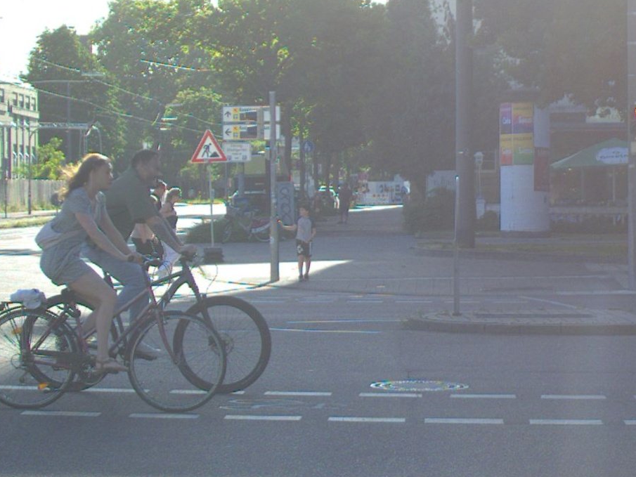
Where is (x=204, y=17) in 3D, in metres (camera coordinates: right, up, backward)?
(-3.72, 7.20, -79.00)

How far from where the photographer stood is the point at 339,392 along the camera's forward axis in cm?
1861

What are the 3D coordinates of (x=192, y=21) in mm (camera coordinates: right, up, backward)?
(-4074, 7046, -78868)

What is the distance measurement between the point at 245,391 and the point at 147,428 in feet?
9.18

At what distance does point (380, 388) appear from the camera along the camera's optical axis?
1875cm

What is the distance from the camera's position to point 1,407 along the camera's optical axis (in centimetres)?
1685

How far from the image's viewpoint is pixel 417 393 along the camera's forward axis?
1857 centimetres

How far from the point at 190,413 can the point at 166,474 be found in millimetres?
3478

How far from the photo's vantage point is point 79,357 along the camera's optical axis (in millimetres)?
16763

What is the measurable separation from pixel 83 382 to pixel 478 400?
119 inches

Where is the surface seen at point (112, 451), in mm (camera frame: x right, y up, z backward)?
(-1235, -1270, -14526)

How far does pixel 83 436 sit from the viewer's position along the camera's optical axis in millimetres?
15238

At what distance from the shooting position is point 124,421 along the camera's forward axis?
16.3m

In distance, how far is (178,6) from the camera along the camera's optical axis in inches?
3112

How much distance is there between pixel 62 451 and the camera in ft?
47.3

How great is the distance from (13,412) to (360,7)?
2436 inches
